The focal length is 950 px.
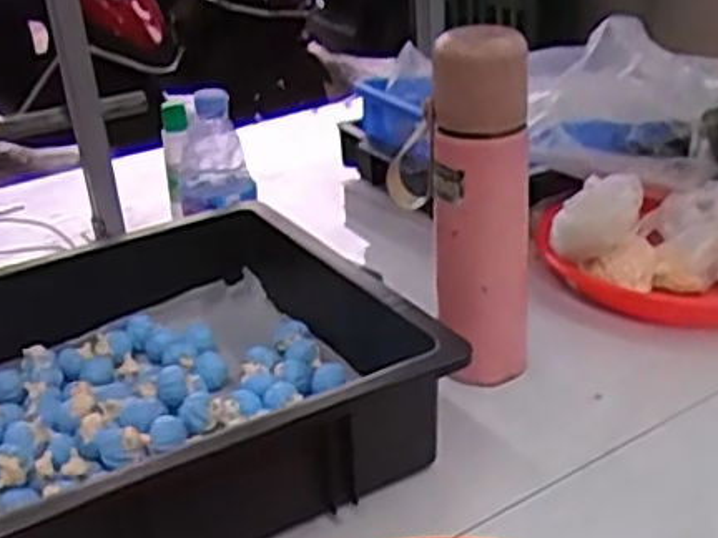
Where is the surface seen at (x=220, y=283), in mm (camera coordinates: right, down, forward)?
(-116, 12, 792)

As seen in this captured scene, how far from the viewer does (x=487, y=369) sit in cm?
69.2

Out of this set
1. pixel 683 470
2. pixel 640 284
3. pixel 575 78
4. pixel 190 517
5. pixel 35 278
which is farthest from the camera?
pixel 575 78

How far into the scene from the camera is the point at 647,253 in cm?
79.9

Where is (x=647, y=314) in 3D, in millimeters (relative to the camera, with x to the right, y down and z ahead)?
(234, 37, 774)

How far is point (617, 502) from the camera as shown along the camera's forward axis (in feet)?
1.912

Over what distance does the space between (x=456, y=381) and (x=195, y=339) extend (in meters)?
0.206

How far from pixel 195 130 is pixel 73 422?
1.363 feet

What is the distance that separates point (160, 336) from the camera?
729 millimetres

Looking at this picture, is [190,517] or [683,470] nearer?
[190,517]

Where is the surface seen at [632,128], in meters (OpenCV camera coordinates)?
(0.262, -0.135, 0.914)

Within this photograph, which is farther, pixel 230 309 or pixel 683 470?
pixel 230 309

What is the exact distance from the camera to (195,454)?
1.644 ft

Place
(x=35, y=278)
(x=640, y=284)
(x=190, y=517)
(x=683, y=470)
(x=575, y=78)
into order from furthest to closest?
(x=575, y=78) → (x=640, y=284) → (x=35, y=278) → (x=683, y=470) → (x=190, y=517)

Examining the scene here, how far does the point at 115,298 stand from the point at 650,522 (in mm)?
429

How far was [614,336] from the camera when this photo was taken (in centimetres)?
75.6

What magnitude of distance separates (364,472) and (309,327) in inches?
7.01

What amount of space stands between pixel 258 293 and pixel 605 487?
33.2 cm

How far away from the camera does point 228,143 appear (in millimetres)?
916

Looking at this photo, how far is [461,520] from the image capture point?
572 millimetres

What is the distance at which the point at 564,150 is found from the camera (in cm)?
88.3

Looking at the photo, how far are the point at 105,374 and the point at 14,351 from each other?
7.6cm

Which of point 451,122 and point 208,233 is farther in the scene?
point 208,233
